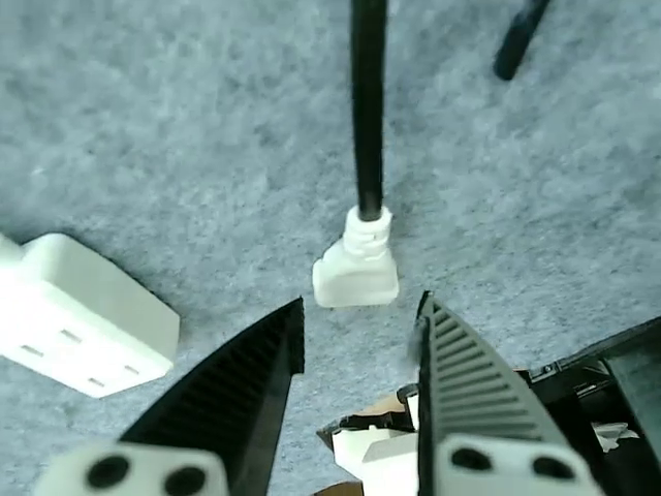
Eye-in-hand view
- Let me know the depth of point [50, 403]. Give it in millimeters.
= 186
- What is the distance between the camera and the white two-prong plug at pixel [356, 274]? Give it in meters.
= 0.127
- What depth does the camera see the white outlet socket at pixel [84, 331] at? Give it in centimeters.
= 11.3
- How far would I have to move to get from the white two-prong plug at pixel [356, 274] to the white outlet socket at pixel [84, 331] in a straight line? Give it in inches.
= 2.7
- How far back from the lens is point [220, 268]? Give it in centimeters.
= 13.3
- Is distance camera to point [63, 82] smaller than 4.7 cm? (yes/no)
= no
